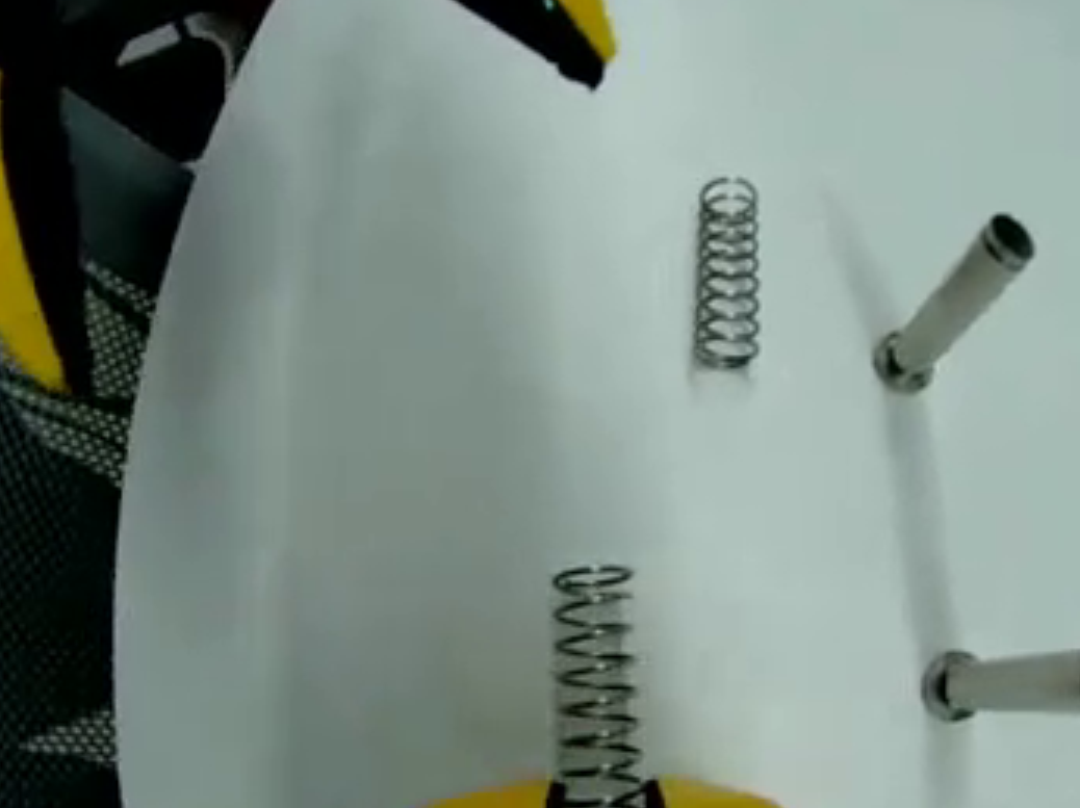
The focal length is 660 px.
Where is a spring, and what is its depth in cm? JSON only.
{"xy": [600, 759], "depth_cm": 12.9}
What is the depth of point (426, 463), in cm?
14.9
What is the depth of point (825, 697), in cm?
13.5
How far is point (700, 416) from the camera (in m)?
0.153
